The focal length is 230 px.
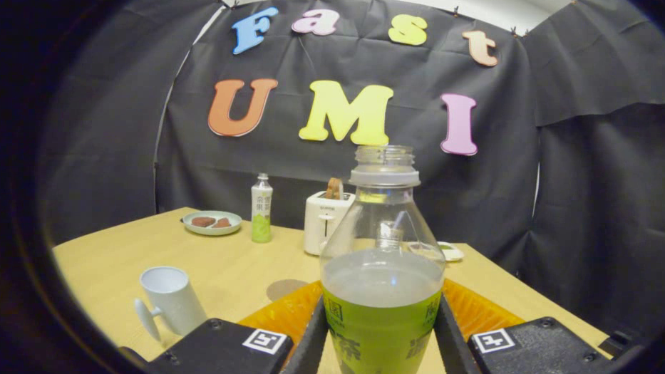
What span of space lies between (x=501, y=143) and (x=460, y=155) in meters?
0.24

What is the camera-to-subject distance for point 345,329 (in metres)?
0.09

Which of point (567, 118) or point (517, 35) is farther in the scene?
point (517, 35)

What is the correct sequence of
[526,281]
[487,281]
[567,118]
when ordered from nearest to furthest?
[487,281] → [567,118] → [526,281]

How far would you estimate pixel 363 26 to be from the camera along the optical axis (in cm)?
86.9

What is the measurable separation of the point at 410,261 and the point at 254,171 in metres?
0.90

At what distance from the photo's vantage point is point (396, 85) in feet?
2.83

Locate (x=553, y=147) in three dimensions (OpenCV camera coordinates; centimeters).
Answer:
(95.5, -21.1, 64.4)

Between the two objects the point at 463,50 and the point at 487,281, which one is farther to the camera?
the point at 463,50

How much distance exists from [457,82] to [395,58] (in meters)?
0.31

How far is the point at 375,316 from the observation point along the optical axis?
8.4 cm

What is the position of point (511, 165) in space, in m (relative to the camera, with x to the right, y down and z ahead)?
(0.773, -0.113, 0.780)

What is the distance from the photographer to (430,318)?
0.294ft

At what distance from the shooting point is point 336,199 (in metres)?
0.64

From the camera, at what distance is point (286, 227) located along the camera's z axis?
900mm

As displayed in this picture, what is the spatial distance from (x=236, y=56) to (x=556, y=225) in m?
1.77

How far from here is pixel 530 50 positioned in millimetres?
676

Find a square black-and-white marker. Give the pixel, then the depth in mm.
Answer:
(264, 340), 66 mm
